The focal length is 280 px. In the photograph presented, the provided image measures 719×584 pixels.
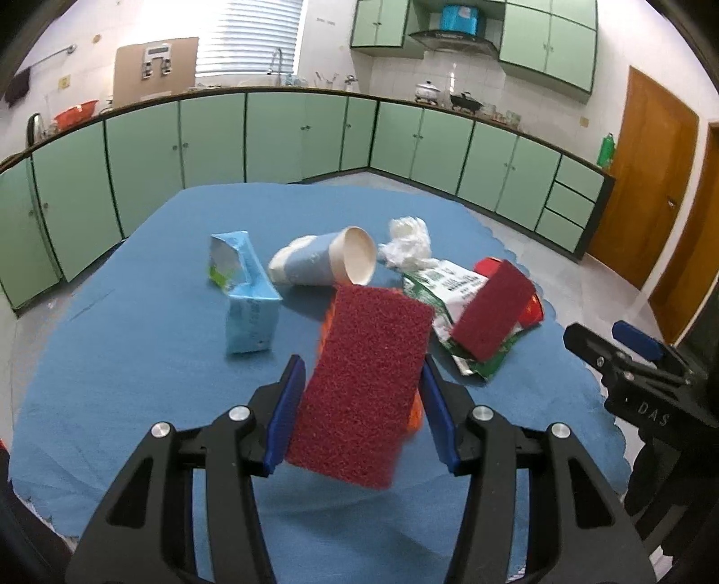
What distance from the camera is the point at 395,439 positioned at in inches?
3.57

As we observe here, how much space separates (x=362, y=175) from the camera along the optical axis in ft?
7.981

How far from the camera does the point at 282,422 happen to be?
0.257ft

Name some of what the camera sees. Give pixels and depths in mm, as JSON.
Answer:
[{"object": "tipped paper cup", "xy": [341, 265], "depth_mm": 215}, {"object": "crumpled white plastic bag", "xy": [406, 242], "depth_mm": 265}, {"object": "blue carton", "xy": [245, 292], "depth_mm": 173}, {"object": "blue tablecloth", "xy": [134, 382], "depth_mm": 148}]

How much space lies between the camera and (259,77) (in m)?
1.557

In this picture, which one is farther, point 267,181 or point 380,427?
point 267,181

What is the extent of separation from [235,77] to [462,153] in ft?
6.272

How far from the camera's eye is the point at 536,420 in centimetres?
17.1

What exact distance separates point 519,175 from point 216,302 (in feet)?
7.343

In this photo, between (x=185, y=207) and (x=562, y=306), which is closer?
(x=185, y=207)

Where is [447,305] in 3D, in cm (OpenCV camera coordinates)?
(6.8, 0.9, 21.3)

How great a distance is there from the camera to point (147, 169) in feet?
3.357

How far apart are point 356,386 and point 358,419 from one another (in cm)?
1.3

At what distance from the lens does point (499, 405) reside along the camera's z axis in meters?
0.182

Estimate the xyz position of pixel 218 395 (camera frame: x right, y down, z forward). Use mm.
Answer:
(-99, 69, 161)

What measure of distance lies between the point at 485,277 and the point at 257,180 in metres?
1.844

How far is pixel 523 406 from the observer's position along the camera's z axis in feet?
0.598

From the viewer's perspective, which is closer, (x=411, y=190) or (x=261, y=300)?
(x=261, y=300)
